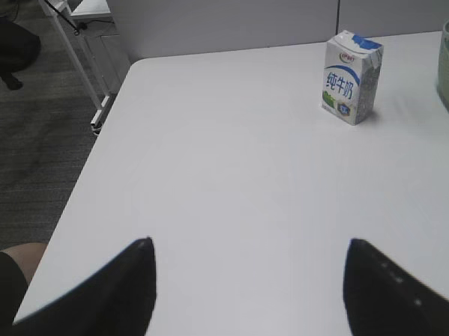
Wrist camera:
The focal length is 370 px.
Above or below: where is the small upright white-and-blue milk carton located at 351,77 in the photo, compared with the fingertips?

above

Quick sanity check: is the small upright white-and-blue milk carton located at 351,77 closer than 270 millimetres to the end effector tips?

no

